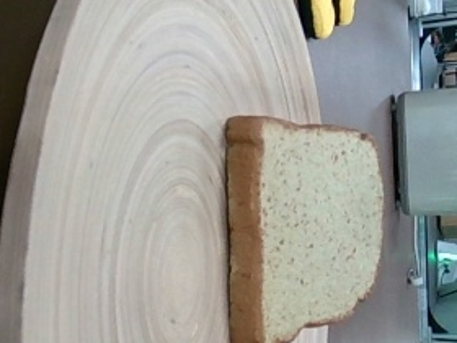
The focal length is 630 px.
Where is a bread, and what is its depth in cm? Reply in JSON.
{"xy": [306, 183], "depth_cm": 32.4}
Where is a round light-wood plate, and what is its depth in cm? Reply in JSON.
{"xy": [175, 36], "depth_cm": 23.9}
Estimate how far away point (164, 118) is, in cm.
24.2
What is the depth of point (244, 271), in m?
0.300
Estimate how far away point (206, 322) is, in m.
0.284
